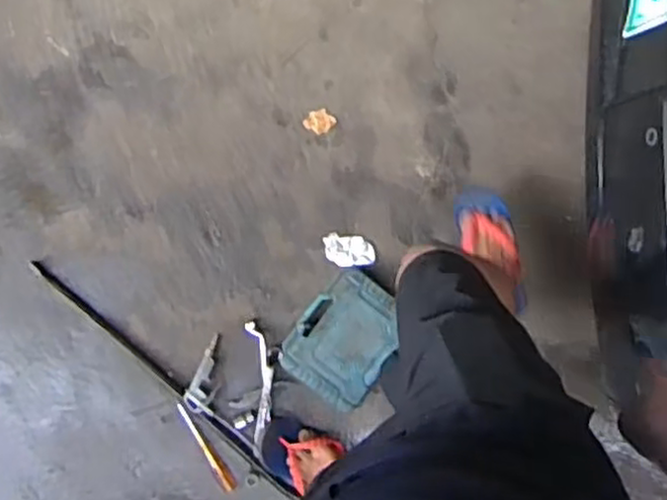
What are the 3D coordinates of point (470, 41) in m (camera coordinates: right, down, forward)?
(0.273, -0.414, 1.462)

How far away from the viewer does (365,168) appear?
1.446 metres

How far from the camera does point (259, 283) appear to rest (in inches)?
56.20

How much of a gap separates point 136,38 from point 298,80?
0.317 meters

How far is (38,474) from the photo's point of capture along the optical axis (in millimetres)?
1367

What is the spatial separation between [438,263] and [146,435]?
77.3cm

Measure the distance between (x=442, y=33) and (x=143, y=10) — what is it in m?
0.583

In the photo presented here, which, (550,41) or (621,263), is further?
(550,41)

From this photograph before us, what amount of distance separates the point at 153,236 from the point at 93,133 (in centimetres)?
22.4

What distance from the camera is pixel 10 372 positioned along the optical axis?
137.1 cm

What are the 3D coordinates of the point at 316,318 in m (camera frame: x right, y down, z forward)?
(-0.032, 0.131, 1.404)

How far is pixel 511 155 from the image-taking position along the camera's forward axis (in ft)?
4.788

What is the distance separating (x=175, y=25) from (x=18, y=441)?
32.81 inches

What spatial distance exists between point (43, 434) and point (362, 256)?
26.67 inches

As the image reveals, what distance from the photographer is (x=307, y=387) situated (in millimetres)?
1390

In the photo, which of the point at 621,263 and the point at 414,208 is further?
the point at 414,208

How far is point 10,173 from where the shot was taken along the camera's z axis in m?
1.396

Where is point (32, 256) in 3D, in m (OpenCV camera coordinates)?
(-0.560, 0.012, 1.382)

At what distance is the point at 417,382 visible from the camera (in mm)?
754

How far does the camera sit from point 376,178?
1.448 m
